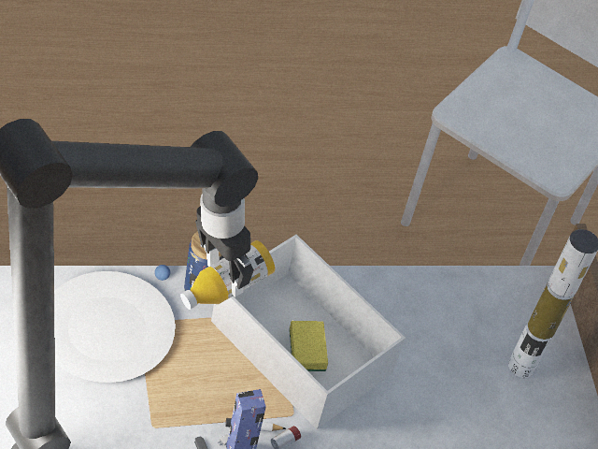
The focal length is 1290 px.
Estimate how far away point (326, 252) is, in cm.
375.2
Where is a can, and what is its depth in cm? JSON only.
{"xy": [527, 354], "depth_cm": 244.2}
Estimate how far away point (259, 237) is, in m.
3.752
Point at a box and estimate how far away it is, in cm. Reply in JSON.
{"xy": [247, 420], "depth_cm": 218.6}
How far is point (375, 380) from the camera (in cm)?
241.4
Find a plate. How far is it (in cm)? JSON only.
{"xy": [110, 326], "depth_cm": 243.5}
